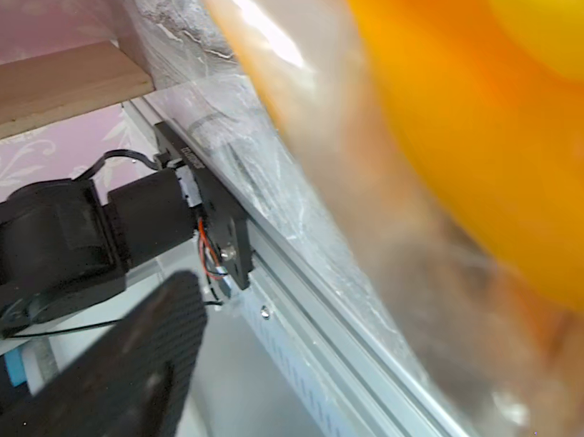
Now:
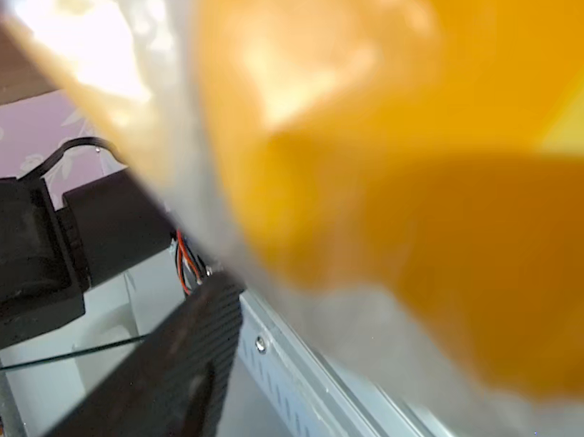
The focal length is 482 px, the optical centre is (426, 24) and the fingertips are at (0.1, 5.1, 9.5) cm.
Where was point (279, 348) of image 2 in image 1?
[278, 313]
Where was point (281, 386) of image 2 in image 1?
[282, 346]
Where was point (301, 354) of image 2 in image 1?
[295, 315]
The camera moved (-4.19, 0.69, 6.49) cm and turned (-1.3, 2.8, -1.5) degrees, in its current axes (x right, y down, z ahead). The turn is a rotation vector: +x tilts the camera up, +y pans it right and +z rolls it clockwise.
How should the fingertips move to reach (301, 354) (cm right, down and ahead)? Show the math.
Match in image 1: (295, 315)
Lens distortion: small
Without the rotation = (295, 315) rotated by (1.3, -2.8, 1.5) degrees = (264, 301)
Shift in y = 301 - 354 = -53 px
Pixels from centre = 301 - 24 = 277 px
Depth = (focal length × move down - pixels from centre × move ahead) / shift = (482 × 0.69 - 277 × 6.49) / (-53) = (332.58 - 1797.73) / (-53) = -1465.15 / (-53) = 27.6 cm
Right of the camera ≈ -7.2 cm
Down from the camera ≈ 17.7 cm
Offset = (right, down, depth) - fingertips = (-7.2, 17.7, 27.6) - (0.1, 5.1, 9.5) = (-7.3, 12.6, 18.1) cm
If I closed now, would that point be between the fingertips? no
